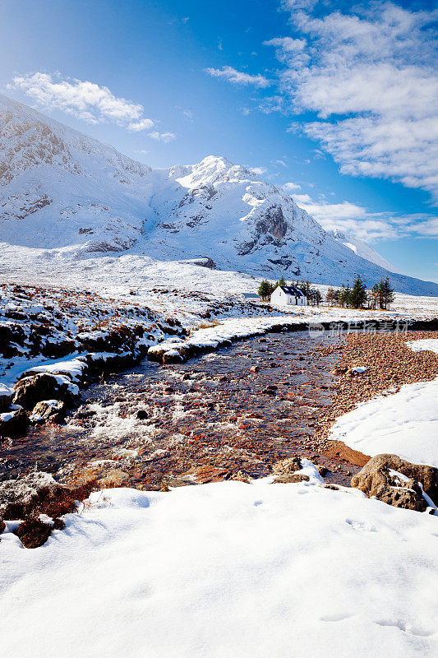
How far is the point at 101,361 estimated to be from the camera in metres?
17.6

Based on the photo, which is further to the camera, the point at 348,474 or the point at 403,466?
the point at 348,474

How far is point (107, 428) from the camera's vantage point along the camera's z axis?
33.7 ft

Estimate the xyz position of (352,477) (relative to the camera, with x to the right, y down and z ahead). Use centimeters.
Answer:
(351, 391, 737)

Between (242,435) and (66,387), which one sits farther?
(66,387)

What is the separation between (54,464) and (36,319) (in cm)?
1438

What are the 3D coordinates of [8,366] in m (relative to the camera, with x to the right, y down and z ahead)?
(-10.71, 1.90, 14.24)

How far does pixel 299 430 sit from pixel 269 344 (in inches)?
698

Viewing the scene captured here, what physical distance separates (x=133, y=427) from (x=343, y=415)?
26.7 ft

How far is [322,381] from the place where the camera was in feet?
53.1

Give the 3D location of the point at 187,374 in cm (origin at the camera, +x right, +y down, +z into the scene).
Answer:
(-188, 274, 1681)

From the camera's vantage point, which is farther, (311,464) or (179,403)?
(179,403)

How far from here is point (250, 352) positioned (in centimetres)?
2361

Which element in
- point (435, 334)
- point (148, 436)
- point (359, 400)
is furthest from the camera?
point (435, 334)

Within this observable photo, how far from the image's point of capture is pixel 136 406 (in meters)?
12.3

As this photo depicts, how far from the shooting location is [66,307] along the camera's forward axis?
24406mm

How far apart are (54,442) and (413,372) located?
18.7 metres

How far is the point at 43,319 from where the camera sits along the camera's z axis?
19.6 m

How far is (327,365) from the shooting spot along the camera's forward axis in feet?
65.1

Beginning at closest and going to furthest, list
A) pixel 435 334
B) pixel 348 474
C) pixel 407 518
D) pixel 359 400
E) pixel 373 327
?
1. pixel 407 518
2. pixel 348 474
3. pixel 359 400
4. pixel 435 334
5. pixel 373 327

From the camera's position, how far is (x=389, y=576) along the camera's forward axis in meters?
3.54

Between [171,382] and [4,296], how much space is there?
16.9 m

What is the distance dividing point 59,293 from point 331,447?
35.2m
